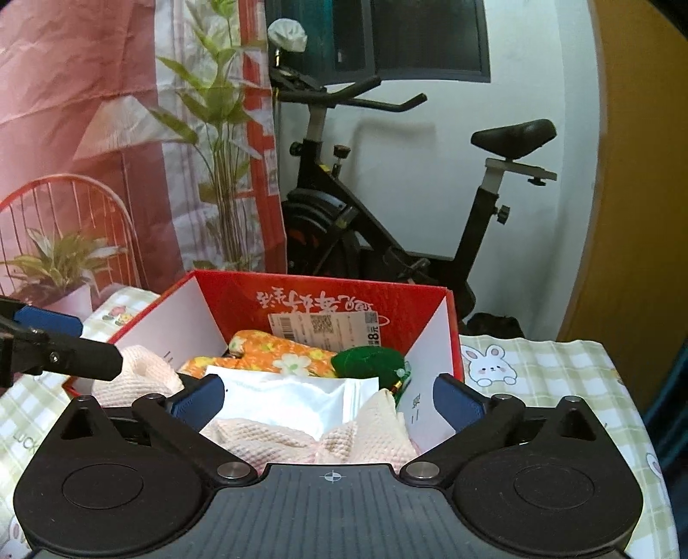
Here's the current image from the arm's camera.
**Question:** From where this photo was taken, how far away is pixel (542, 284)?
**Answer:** 101.9 centimeters.

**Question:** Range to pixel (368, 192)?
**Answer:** 125.5 centimeters.

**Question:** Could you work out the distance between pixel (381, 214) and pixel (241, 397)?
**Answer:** 113.1 centimeters.

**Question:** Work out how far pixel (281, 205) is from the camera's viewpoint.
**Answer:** 113.4 centimeters.

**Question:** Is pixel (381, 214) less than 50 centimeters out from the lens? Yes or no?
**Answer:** No.

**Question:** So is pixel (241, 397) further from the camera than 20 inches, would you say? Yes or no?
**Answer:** No.

